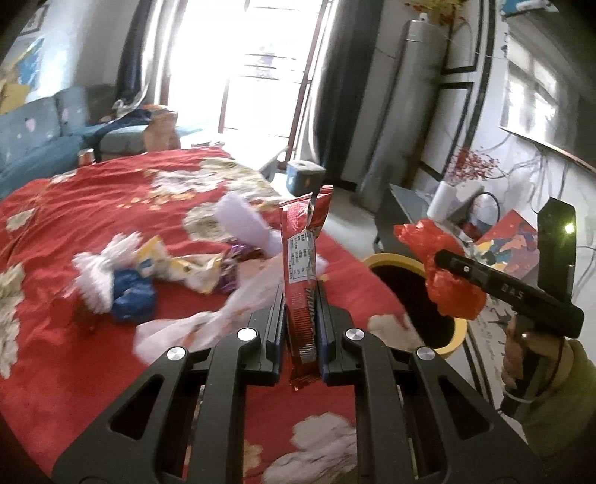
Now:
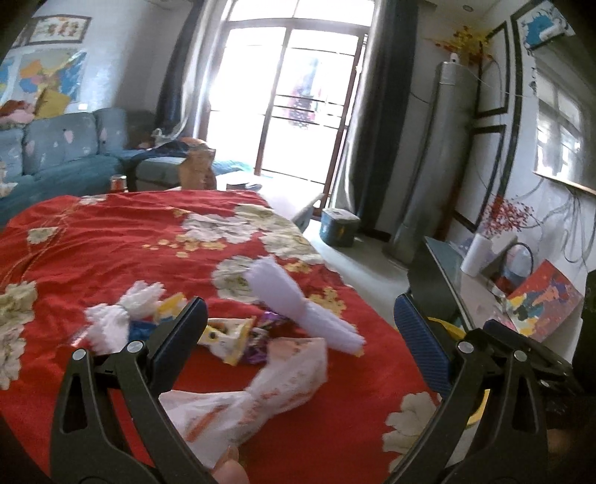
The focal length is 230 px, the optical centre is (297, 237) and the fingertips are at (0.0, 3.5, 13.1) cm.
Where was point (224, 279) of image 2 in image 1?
[194, 224]
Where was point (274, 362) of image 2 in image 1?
[244, 282]
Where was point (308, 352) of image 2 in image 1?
[272, 267]
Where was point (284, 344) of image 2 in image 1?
[250, 263]
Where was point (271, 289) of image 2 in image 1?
[236, 218]
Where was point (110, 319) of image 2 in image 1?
[96, 265]
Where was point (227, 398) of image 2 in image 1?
[203, 317]
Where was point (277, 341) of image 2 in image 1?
[245, 263]
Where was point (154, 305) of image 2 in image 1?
[133, 253]
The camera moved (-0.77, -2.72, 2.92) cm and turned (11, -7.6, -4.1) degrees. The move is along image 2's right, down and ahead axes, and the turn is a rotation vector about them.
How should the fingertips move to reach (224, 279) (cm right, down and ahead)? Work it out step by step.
Match in image 1: (194, 224)
Lens distortion: too large to triangulate
Estimated depth ≈ 32.8 cm
Right of the camera ≈ -11.1 cm
Down from the camera ≈ 6.4 cm
From the fingertips = (right, down, depth) − fingertips = (-11.1, 6.4, 32.8) − (0.0, 3.5, 13.1) = (-11.1, 2.9, 19.7) cm
Between the fingers? no
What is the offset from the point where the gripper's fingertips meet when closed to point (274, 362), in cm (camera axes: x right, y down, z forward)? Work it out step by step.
Match in image 1: (244, 282)
Lens distortion: too large to triangulate
Estimated depth ≈ 17.0 cm
Right of the camera ≈ -1.9 cm
Down from the camera ≈ 10.4 cm
From the fingertips = (right, down, depth) − fingertips = (-1.9, 10.4, 17.0) − (0.0, 3.5, 13.1) = (-1.9, 6.9, 3.9) cm
Between the fingers? no
